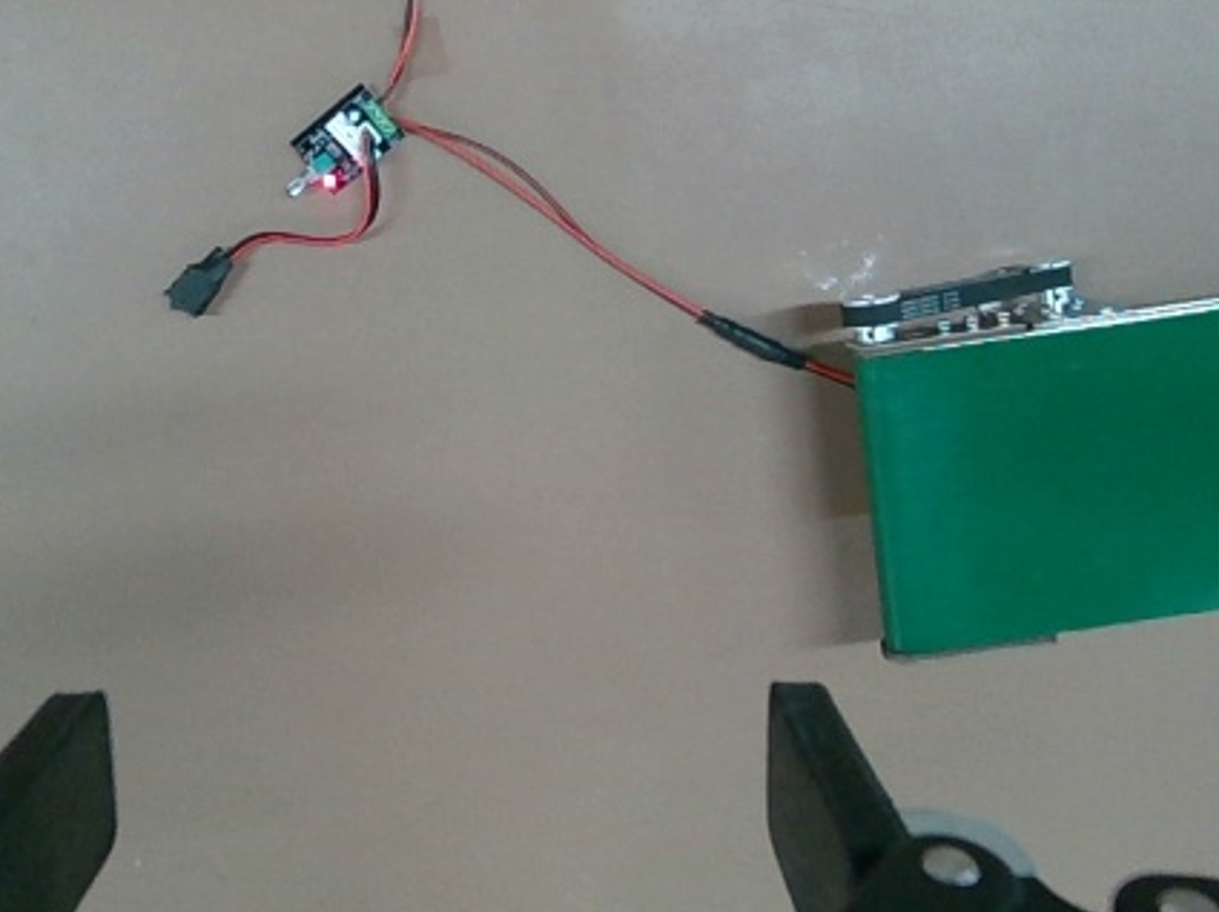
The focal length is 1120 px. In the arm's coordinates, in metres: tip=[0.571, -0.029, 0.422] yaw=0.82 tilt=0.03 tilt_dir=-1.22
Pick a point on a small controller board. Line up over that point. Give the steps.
Small controller board: pixel (351, 133)
Where the gripper would land: (510, 316)
Offset right in the image ~ -0.080 m
Offset up in the image ~ 0.098 m
Image right, in the arm's axes = (cos(yaw), sin(yaw)) = (cos(0.82), sin(0.82)) = (0.682, 0.731)
Image up, in the arm's axes = (-sin(yaw), cos(yaw)) = (-0.731, 0.682)
Move = offset right * image right + offset up * image up = -0.080 * (0.682, 0.731) + 0.098 * (-0.731, 0.682) = (-0.126, 0.008) m
Target = tip + move = (0.571, -0.029) + (-0.126, 0.008) = (0.445, -0.021) m
Distance to move = sqrt((-0.126)**2 + 0.008**2) = 0.126 m
Already lined up (within 0.02 m)? 0.126 >= 0.02, so no
